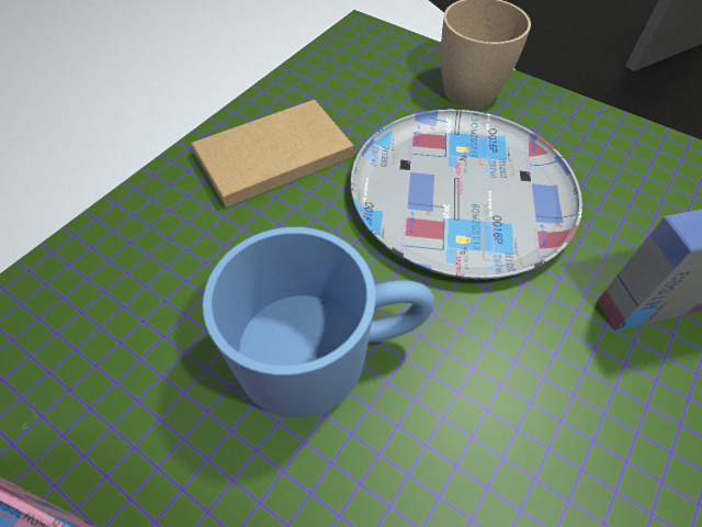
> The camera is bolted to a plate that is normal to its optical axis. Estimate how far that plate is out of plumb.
55 degrees.
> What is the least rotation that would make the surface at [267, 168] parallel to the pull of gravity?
90 degrees.
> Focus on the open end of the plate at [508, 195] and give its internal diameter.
13.8 cm.
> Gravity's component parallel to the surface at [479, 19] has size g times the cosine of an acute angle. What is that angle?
5 degrees.
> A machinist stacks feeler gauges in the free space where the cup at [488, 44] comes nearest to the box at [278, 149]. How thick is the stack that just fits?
8.8 cm.
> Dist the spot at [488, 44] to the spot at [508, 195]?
9.8 cm.
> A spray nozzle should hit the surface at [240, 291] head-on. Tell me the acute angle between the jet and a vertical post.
87 degrees.
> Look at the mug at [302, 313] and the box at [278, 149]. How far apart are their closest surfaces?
7.8 cm.
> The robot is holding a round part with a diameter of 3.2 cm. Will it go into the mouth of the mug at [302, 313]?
Yes.
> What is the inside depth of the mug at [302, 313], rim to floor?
5.0 cm.
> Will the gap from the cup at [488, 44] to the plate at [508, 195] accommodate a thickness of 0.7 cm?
Yes.
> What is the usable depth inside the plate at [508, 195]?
0.9 cm.
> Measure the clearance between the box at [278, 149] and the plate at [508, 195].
0.6 cm.
